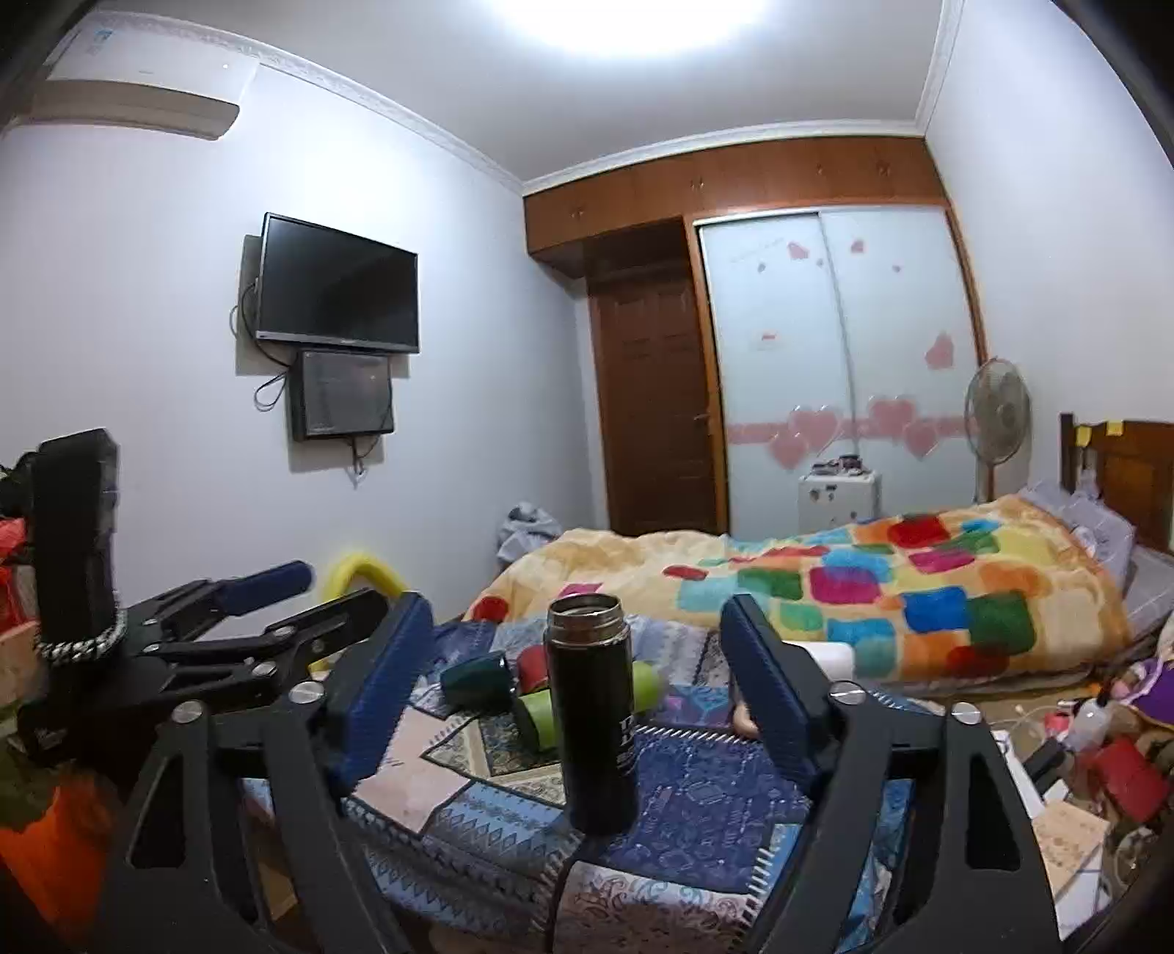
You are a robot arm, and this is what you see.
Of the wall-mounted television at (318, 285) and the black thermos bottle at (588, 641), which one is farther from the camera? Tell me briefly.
It's the wall-mounted television.
